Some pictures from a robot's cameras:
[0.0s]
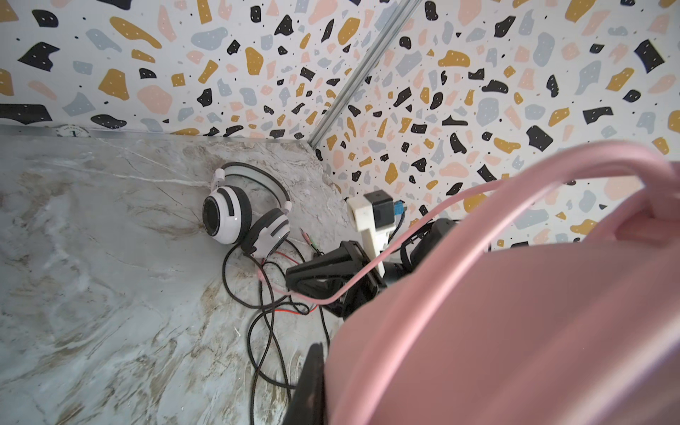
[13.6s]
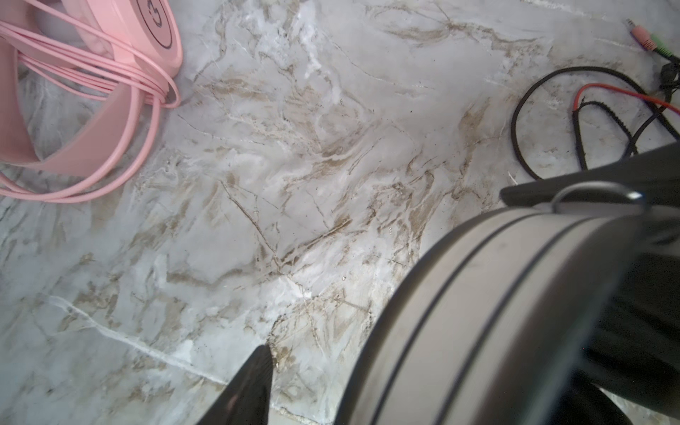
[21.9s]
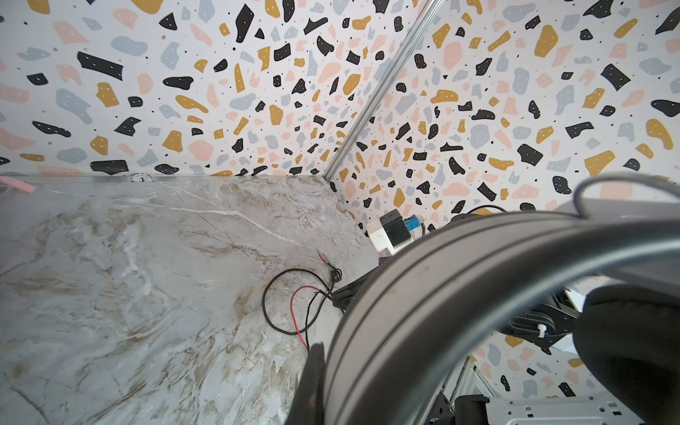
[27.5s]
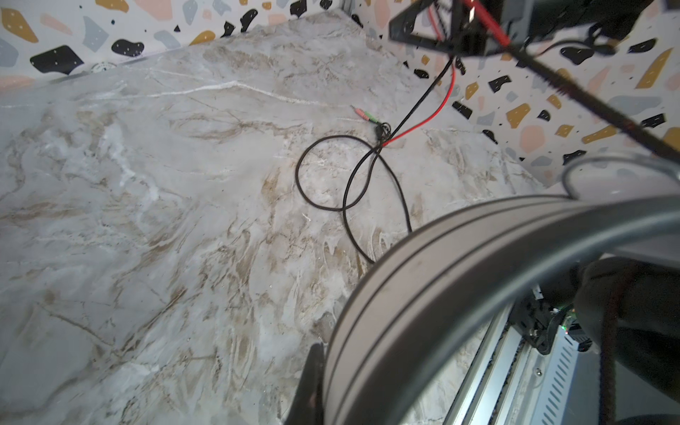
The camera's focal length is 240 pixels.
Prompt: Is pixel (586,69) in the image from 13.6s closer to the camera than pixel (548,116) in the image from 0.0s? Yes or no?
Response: Yes.

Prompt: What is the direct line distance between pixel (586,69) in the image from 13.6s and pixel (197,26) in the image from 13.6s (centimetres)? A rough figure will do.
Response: 47cm.

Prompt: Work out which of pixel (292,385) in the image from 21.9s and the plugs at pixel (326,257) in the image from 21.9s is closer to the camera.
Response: Pixel (292,385) in the image from 21.9s.

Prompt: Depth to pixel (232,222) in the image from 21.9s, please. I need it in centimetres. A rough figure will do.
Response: 58cm.

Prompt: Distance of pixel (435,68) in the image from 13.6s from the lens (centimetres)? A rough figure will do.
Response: 28cm.

